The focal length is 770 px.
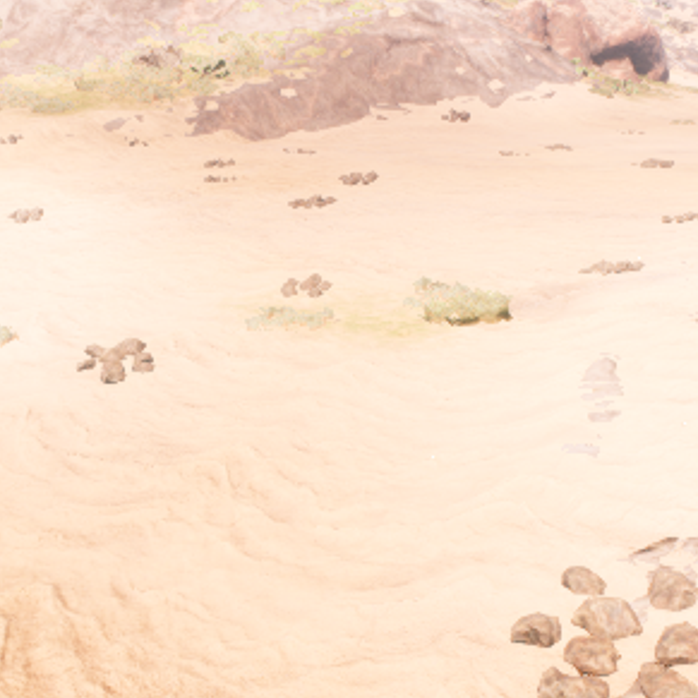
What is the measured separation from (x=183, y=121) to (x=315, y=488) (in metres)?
14.7

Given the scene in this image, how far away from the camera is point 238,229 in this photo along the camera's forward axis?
930 centimetres

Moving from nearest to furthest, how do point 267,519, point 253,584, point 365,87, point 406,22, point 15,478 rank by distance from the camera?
1. point 253,584
2. point 267,519
3. point 15,478
4. point 365,87
5. point 406,22

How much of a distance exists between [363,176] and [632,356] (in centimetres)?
922

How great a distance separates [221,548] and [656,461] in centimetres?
170

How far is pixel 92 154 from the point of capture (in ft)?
45.1

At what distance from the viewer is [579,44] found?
27.4 m

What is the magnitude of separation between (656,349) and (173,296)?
150 inches

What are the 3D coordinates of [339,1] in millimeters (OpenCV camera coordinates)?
(-494, -9729, 23374)

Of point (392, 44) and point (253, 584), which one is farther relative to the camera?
point (392, 44)

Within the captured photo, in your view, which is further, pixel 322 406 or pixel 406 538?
pixel 322 406

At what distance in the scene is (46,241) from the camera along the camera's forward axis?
28.3 ft

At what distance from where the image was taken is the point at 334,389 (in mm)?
4673

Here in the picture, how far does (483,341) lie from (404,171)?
8.70 metres

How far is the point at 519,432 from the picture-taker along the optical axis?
12.3 ft

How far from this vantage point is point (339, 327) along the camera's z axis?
19.2 feet

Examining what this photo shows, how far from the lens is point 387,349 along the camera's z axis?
5379 mm

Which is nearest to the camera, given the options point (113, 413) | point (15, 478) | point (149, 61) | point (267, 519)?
point (267, 519)

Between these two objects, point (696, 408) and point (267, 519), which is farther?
point (696, 408)

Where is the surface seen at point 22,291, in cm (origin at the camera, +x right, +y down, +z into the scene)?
(-297, -53, 669)

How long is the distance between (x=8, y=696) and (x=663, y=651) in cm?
190

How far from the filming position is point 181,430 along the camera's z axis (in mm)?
4106

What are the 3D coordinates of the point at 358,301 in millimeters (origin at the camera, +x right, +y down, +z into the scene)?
(38, -365, 6481)
